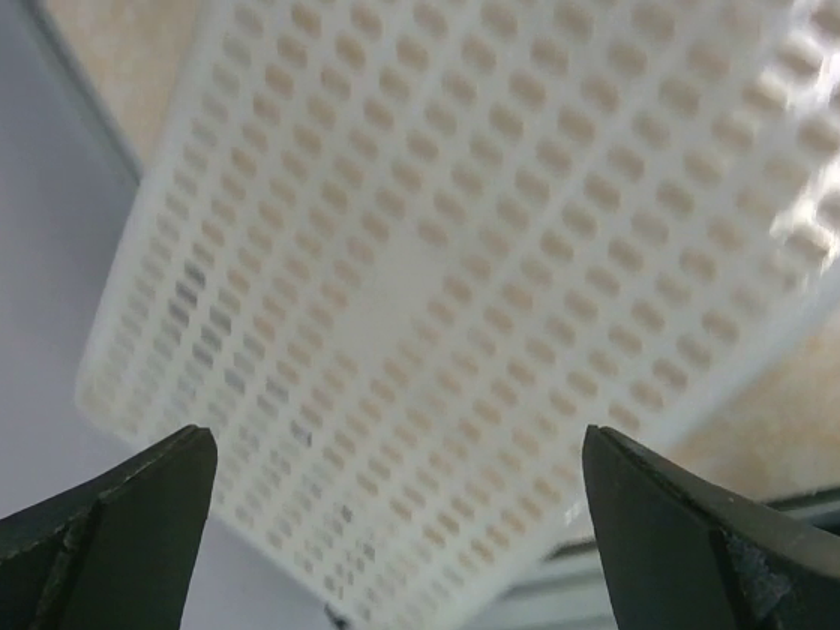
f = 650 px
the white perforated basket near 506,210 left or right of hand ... right
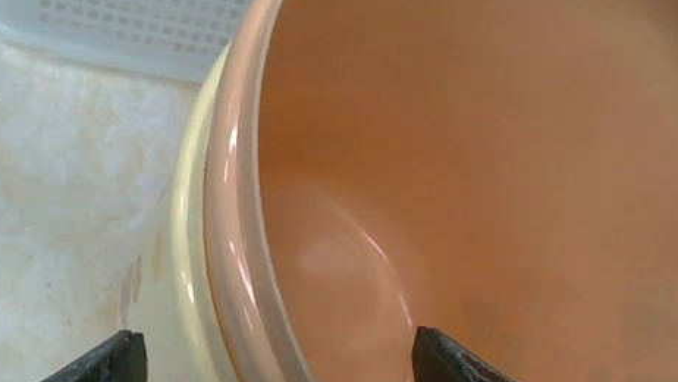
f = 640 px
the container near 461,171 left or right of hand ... right
